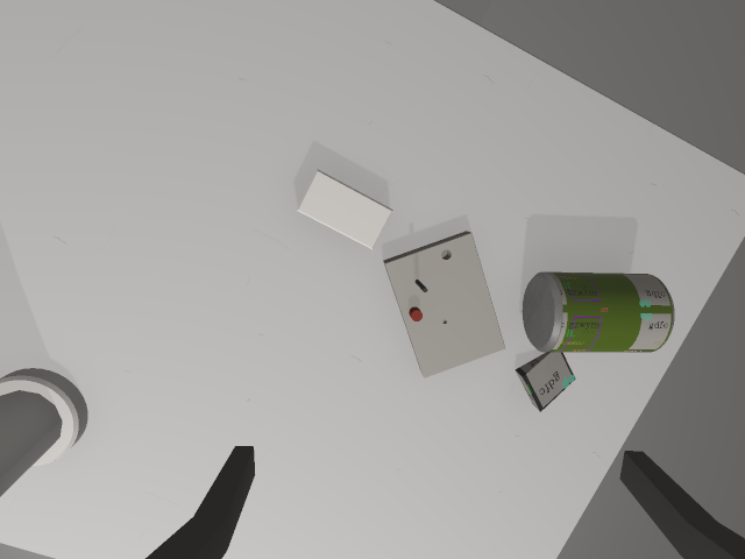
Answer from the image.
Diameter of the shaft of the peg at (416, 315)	1 cm
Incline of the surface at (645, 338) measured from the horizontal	23 degrees
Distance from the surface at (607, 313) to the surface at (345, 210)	24 cm
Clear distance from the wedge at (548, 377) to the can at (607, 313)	2 cm
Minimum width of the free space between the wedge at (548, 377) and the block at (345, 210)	20 cm
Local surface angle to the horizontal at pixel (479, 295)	0 degrees
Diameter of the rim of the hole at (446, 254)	1 cm
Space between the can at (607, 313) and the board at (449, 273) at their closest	2 cm
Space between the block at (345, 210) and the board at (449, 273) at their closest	2 cm
